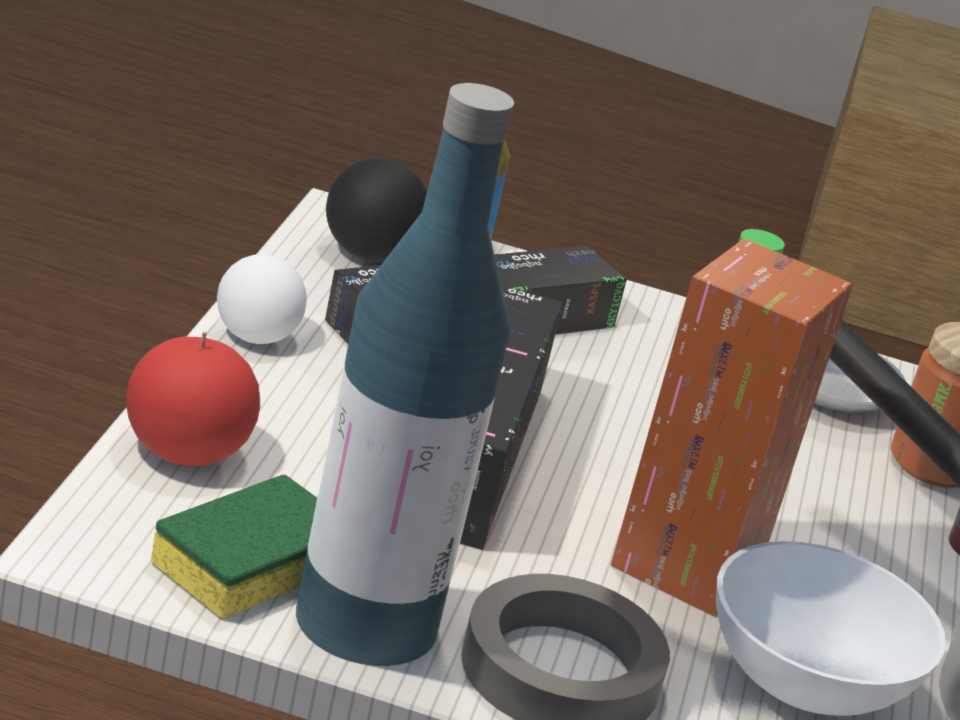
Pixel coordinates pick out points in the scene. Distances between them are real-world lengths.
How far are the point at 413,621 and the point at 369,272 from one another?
35.9 cm

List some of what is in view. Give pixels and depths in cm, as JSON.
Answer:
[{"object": "bowl", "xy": [826, 627], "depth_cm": 116.7}, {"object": "sponge", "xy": [239, 545], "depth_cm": 109.1}]

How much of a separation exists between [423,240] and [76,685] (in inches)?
56.44

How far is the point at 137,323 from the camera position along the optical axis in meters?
3.01

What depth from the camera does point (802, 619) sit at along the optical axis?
116.9cm

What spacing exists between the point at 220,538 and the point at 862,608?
0.36 metres

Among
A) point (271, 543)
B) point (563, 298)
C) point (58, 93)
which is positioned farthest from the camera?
point (58, 93)

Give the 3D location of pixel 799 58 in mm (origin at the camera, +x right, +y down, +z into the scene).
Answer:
(651, -614, 4266)

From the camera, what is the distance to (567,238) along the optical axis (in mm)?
3558

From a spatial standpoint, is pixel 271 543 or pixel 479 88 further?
pixel 271 543

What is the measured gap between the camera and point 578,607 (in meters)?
1.12

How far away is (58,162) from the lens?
3.41m

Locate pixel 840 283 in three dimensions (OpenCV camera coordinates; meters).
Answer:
(0.195, -0.041, 1.134)

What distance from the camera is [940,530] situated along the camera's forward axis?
1306 millimetres

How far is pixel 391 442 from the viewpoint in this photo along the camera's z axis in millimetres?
1007

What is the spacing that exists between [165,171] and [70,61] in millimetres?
449

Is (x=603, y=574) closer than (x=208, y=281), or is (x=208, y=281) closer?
(x=603, y=574)

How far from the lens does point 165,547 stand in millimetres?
1094
